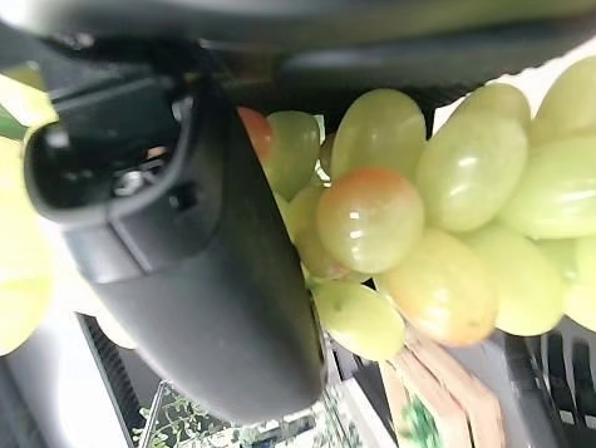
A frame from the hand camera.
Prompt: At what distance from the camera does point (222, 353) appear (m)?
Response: approx. 0.069 m

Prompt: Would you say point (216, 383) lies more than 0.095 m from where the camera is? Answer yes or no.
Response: no

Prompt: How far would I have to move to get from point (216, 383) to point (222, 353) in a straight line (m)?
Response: approx. 0.009 m

